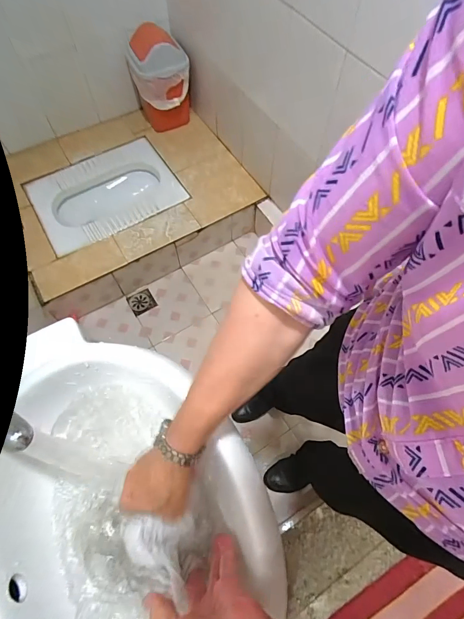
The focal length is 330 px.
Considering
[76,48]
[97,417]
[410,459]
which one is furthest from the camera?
[76,48]

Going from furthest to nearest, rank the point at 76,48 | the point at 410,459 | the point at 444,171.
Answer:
1. the point at 76,48
2. the point at 410,459
3. the point at 444,171

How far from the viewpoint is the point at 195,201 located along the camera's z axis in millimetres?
1257

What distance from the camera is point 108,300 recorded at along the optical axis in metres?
1.230

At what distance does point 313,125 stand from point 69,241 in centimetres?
91.2

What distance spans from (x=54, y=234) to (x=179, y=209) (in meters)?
0.447

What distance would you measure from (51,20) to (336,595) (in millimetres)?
1950

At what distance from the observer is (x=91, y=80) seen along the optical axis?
140.7 centimetres

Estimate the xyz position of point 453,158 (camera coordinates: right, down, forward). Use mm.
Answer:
(95, -65, 143)

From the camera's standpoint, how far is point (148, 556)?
0.356 metres

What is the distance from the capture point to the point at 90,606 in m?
0.350

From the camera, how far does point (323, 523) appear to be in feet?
2.738

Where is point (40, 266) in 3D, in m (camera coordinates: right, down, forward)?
(-0.645, -0.144, 1.126)

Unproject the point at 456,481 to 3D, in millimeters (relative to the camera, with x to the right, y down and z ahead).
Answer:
(136, 104, 201)

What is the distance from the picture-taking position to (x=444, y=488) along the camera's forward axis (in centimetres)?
20.4

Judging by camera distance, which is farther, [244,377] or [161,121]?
[161,121]

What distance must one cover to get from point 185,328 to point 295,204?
1.059 m

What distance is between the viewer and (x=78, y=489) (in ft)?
1.369

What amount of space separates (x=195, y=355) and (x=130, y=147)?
86.0cm

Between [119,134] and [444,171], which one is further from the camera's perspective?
[119,134]

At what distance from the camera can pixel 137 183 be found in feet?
4.680

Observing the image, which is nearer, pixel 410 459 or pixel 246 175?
pixel 410 459

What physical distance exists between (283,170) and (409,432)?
1.086 m
